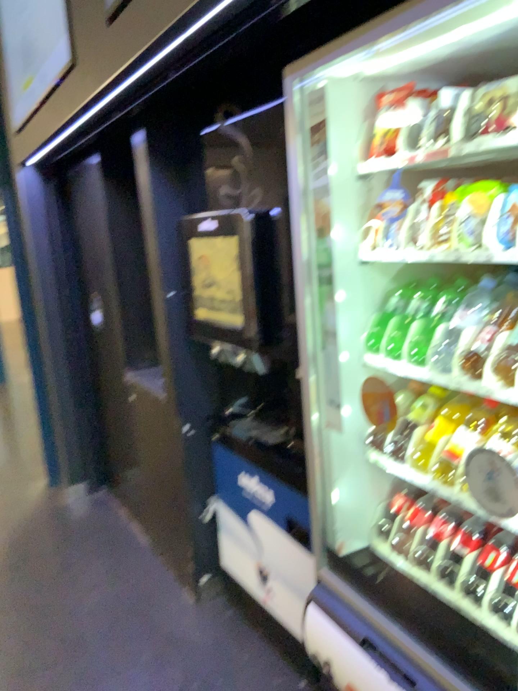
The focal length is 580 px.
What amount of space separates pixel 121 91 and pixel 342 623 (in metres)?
1.51

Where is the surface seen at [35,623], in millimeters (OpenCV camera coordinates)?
(-891, 1142, 2322)

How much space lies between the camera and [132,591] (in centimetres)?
247

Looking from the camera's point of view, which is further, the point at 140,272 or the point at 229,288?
the point at 140,272

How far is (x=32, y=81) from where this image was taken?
7.13 feet

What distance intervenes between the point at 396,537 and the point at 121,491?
1695 millimetres

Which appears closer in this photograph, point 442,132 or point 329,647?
point 442,132

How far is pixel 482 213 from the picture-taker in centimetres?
120

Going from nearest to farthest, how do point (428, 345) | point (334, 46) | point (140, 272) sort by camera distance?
point (334, 46) → point (428, 345) → point (140, 272)

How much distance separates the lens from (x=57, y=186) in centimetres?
305

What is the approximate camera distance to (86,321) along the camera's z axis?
9.63 ft

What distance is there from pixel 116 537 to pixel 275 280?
1.93 m

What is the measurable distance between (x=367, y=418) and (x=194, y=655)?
1287 mm

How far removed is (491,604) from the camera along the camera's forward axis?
4.26 ft

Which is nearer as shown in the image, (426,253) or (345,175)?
(426,253)

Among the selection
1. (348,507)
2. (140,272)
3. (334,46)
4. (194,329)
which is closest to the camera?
(334,46)

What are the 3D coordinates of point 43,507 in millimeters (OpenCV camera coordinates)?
(-1229, 970, 3322)

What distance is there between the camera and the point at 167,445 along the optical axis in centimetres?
219

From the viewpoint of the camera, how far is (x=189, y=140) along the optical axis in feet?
6.63

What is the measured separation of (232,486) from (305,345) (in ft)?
2.63

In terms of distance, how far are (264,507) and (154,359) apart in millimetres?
941

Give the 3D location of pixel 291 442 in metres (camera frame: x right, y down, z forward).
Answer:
(0.09, 0.29, 1.63)

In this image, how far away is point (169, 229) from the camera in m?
2.06
